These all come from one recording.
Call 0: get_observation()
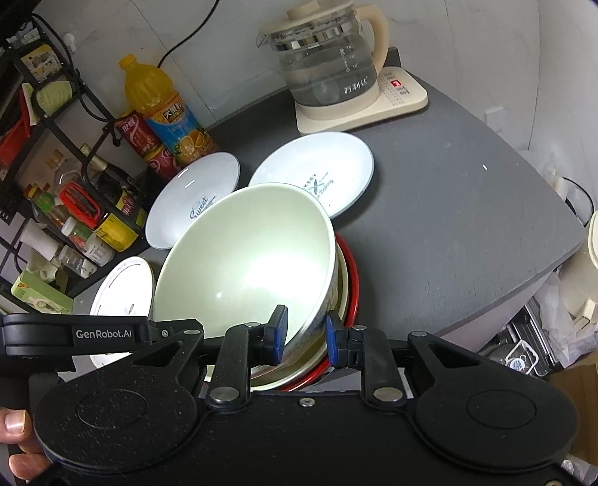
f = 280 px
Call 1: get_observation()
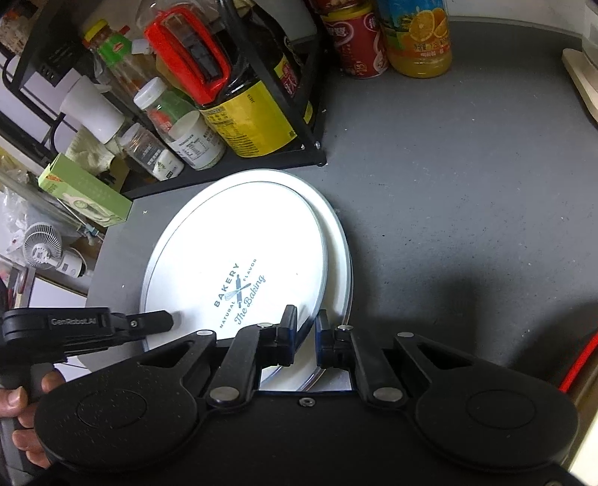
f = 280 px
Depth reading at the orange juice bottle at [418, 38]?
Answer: roughly 8.4 inches
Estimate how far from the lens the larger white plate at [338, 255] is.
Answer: roughly 6.6 inches
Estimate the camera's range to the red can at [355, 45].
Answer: roughly 10.0 inches
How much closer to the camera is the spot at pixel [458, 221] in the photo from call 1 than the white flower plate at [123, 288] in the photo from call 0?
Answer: 8.4 inches
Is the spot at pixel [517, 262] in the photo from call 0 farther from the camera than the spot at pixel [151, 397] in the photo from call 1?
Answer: yes
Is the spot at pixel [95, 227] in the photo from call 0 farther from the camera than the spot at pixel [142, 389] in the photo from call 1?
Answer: yes
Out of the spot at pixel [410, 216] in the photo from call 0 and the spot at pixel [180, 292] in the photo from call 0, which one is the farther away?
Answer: the spot at pixel [410, 216] in the photo from call 0
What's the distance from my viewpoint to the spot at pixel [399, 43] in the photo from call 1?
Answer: roughly 9.1 inches
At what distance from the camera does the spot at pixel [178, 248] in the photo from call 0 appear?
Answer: roughly 7.9 inches
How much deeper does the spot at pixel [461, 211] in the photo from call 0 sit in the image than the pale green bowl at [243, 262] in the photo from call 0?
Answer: roughly 1.9 inches
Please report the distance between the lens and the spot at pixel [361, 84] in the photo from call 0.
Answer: roughly 14.0 inches
